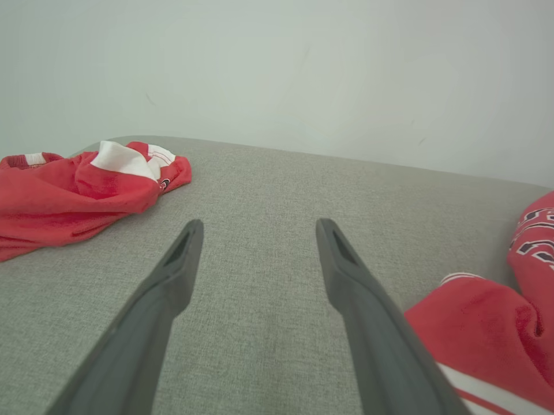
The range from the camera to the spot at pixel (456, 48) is 52.1 cm.
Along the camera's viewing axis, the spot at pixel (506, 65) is 53.0 cm out.
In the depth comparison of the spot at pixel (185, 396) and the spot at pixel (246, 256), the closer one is the spot at pixel (185, 396).
